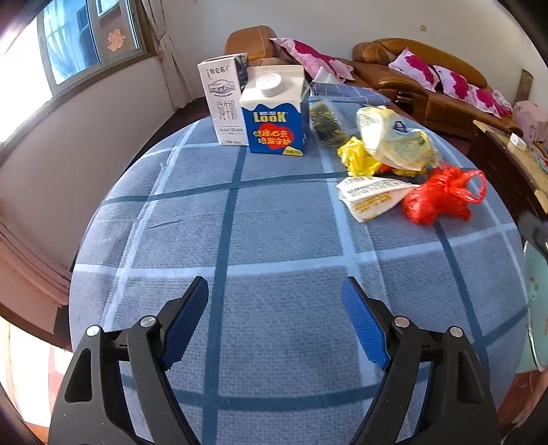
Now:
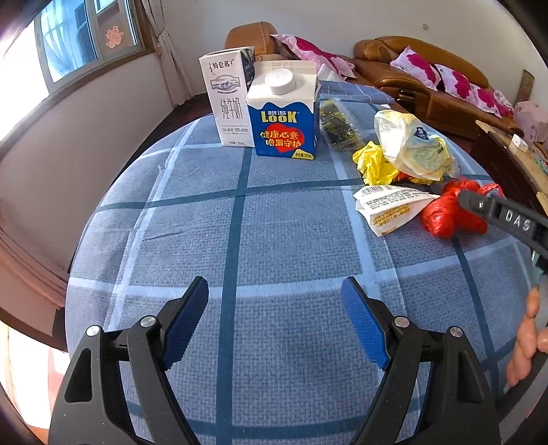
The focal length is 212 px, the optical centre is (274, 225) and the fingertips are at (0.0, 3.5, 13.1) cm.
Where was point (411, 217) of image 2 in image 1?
[392, 205]
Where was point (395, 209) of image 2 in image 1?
[376, 197]
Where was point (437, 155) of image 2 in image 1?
[418, 147]
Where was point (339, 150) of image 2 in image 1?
[327, 146]
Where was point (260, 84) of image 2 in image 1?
[252, 88]
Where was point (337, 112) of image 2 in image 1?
[326, 112]
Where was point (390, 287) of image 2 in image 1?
[370, 267]
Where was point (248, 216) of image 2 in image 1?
[240, 206]
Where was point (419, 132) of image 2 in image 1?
[397, 126]
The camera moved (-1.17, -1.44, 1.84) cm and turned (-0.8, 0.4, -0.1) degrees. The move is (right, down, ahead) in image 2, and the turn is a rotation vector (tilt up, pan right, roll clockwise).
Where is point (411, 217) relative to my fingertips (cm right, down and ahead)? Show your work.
Match in image 1: (392, 205)
Lens distortion: too large to triangulate
Depth ≈ 16.2 cm
Right of the camera ≈ 12.4 cm
Down from the camera ≈ -0.7 cm
From the fingertips = (right, down, depth) - fingertips = (12.4, -0.7, 16.2) - (0.0, 3.5, 13.1) = (12.4, -4.2, 3.1) cm
Between the fingers? no
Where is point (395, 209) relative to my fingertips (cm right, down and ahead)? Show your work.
Match in image 1: (376, 197)
Lens distortion: too large to triangulate
Depth ≈ 16.0 cm
Right of the camera ≈ 10.4 cm
Down from the camera ≈ -1.3 cm
From the fingertips = (right, down, depth) - fingertips = (10.4, -1.3, 16.0) - (0.0, 3.5, 13.1) = (10.4, -4.8, 2.9) cm
Between the fingers? no
